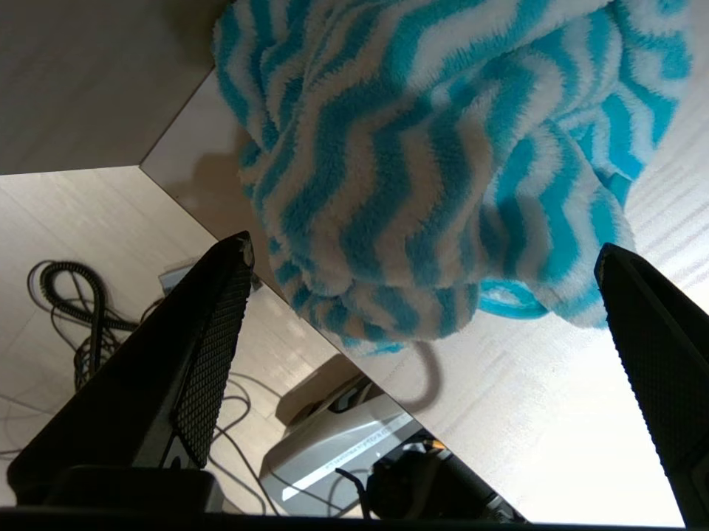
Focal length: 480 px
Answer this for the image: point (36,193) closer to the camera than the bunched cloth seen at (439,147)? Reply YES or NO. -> NO
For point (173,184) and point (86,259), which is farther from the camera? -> That's point (86,259).
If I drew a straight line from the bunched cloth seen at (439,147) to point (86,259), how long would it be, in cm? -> My estimate is 117.9 cm.
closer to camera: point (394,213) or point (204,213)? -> Point (394,213) is the nearer one.
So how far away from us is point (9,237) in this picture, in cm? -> Depth: 113.6 cm.
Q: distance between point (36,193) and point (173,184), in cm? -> About 103.0 cm.
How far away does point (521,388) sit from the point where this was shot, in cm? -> The depth is 27.1 cm.
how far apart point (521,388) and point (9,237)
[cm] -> Looks like 124.4 cm.
